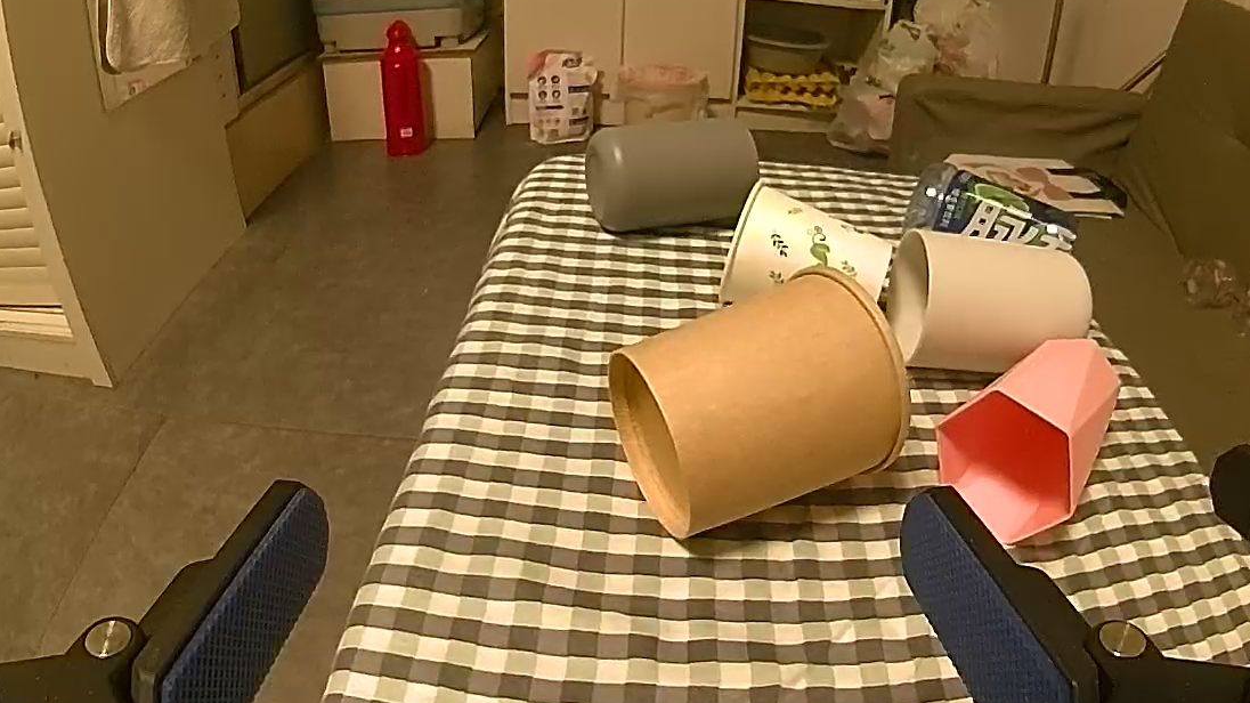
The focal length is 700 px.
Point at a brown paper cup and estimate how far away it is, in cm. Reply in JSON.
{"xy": [773, 397], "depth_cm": 22.4}
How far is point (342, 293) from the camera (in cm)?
131.1
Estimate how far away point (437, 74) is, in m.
1.928
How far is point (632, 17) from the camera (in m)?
1.945
